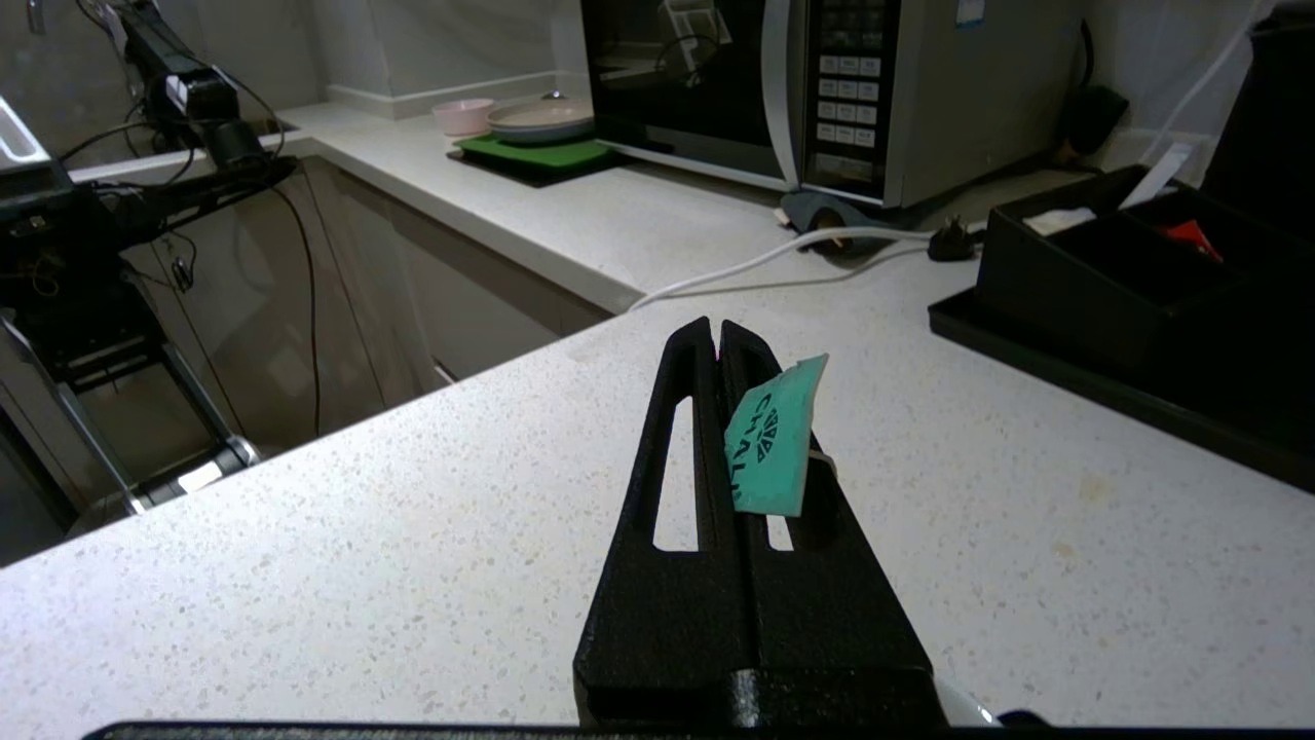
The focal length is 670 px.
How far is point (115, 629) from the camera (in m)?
0.31
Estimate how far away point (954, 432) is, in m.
0.39
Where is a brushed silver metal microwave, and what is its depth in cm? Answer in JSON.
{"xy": [865, 101], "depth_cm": 59.1}
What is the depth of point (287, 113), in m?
1.61
